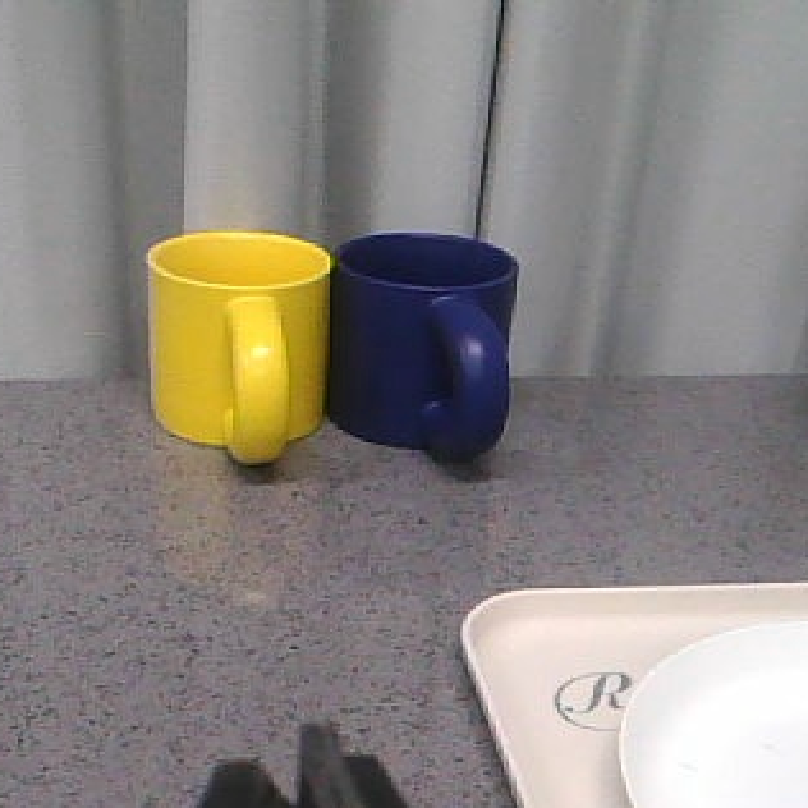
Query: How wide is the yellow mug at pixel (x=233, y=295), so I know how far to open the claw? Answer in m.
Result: 0.085 meters
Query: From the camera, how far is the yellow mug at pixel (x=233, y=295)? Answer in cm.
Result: 55.8 centimeters
